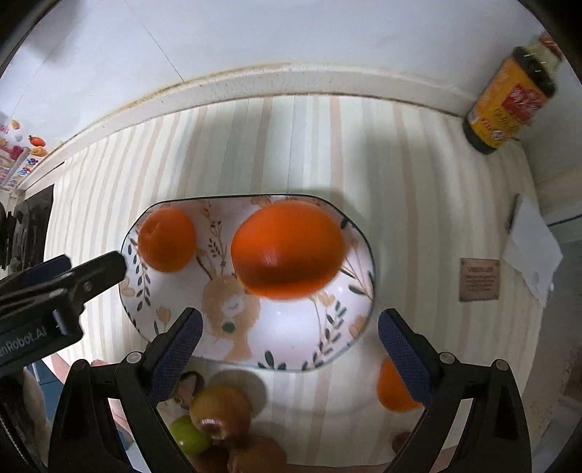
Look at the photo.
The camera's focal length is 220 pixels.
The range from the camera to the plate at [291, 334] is 0.201 meters.
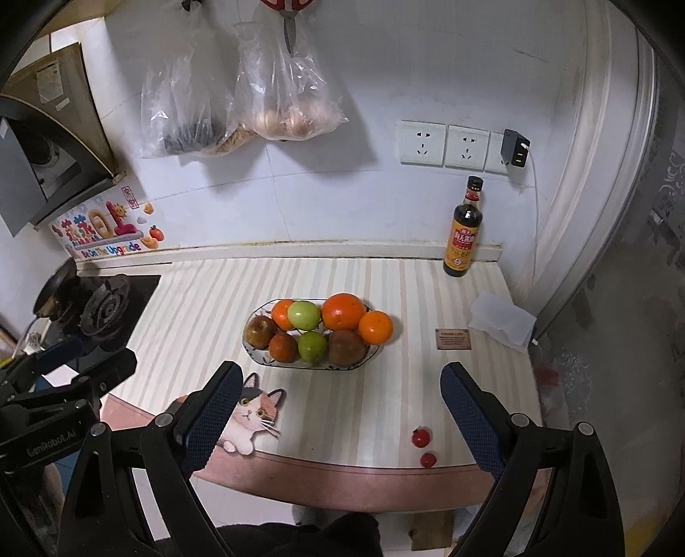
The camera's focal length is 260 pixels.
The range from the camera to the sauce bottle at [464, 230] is 0.495 meters.
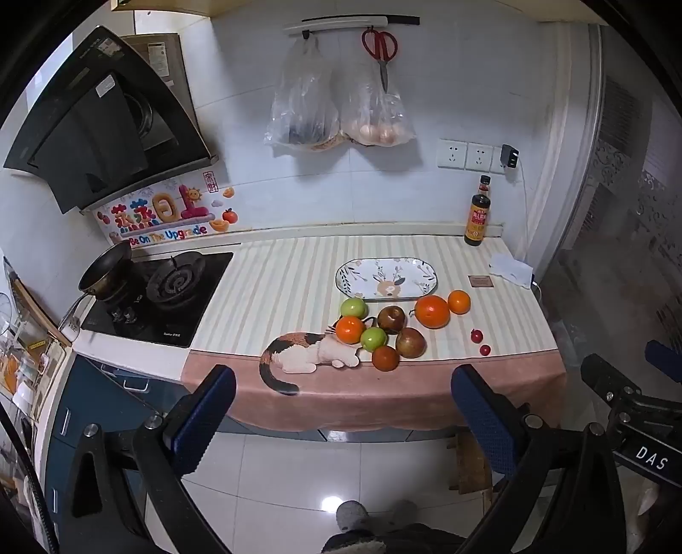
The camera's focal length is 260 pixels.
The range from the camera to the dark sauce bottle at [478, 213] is 0.720 meters.
